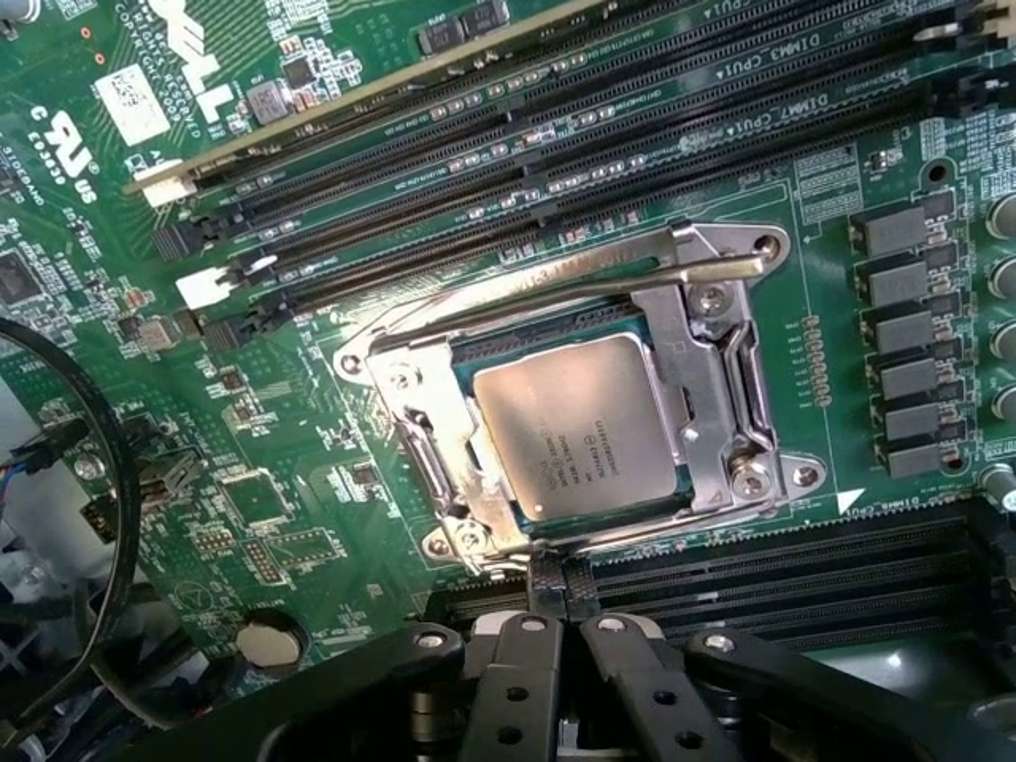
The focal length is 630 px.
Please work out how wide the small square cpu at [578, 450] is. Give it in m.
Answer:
around 0.038m
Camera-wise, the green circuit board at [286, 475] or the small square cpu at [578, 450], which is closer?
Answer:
the small square cpu
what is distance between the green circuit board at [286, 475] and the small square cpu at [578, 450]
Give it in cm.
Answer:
around 8.0cm
